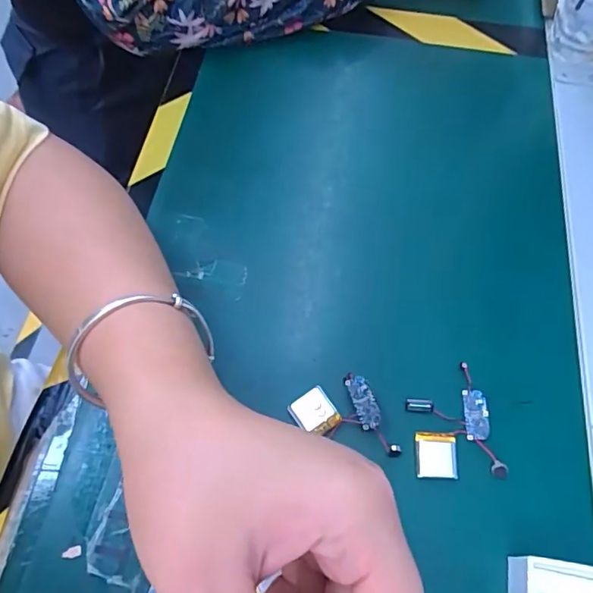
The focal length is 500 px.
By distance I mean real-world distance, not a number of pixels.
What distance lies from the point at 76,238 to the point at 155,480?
0.138 meters

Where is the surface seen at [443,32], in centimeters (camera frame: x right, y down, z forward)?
(12.8, -23.1, 44.2)

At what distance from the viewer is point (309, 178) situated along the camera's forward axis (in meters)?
0.362

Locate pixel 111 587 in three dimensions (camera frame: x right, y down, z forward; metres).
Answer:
(-0.088, 0.139, 0.241)

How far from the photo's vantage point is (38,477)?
0.861ft

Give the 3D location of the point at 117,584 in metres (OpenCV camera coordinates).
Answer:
(-0.086, 0.138, 0.241)

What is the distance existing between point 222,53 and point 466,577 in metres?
0.408

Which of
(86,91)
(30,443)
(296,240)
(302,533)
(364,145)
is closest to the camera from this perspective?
(302,533)

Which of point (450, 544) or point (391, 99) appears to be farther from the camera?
point (391, 99)

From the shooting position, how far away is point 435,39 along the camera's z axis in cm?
44.0

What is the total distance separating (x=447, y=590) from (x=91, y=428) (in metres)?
0.201

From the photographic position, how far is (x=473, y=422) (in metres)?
0.280

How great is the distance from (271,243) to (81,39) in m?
0.364

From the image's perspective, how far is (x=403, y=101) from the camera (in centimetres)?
40.7

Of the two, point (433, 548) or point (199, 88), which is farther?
point (199, 88)

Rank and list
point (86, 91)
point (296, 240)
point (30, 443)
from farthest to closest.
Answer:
1. point (86, 91)
2. point (296, 240)
3. point (30, 443)

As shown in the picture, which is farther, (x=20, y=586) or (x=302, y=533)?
(x=20, y=586)

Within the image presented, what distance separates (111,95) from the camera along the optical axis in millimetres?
561

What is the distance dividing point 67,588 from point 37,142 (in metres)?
0.232

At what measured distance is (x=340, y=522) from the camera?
14.1 cm

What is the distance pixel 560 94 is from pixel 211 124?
0.283 metres

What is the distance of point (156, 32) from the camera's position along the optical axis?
1.287 ft

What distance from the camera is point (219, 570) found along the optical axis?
0.136 metres
